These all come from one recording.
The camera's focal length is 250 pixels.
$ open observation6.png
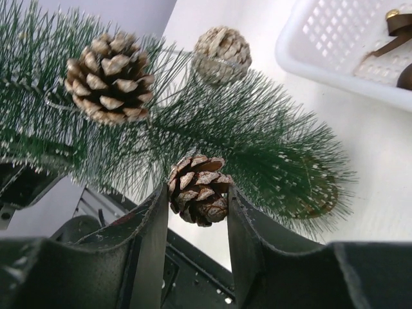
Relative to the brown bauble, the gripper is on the left.
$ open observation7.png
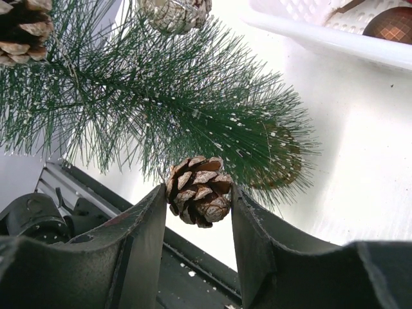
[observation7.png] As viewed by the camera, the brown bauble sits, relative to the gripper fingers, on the right.
